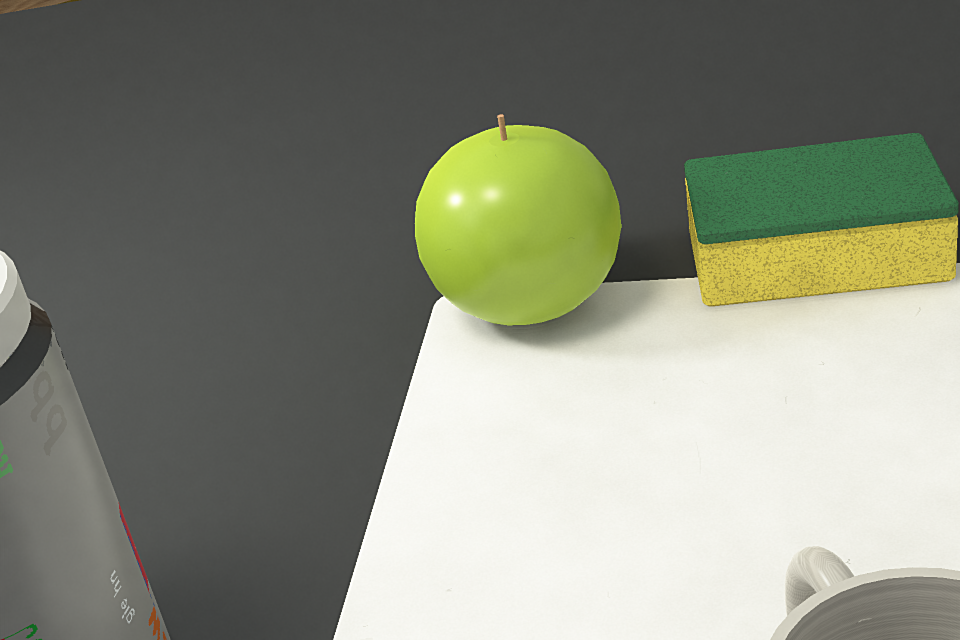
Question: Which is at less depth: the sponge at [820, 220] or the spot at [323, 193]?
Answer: sponge at [820, 220]

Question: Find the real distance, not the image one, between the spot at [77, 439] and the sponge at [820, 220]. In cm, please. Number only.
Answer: 30.1

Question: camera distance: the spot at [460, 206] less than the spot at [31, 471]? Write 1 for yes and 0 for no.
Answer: 0

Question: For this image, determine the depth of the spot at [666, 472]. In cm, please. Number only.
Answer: 48.3

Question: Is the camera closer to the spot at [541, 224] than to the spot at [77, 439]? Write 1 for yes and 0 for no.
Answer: 0

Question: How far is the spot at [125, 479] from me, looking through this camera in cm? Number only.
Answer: 53.0

